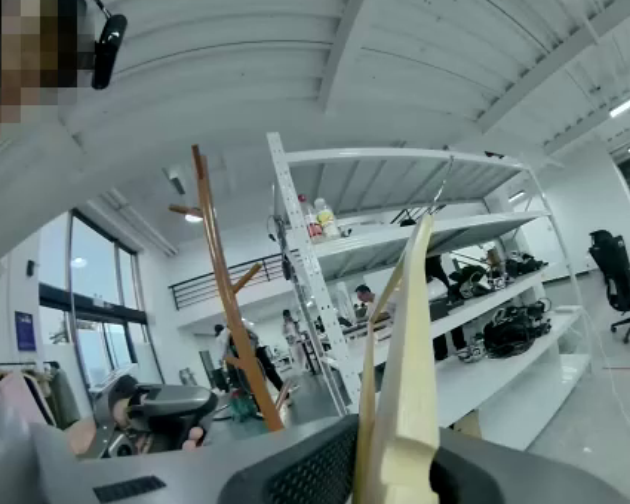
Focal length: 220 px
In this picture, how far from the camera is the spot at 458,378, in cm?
around 87.4 centimetres
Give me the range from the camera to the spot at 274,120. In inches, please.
around 72.8 inches
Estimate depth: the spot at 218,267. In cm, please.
around 50.7 centimetres
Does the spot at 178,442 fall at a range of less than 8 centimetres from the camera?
no
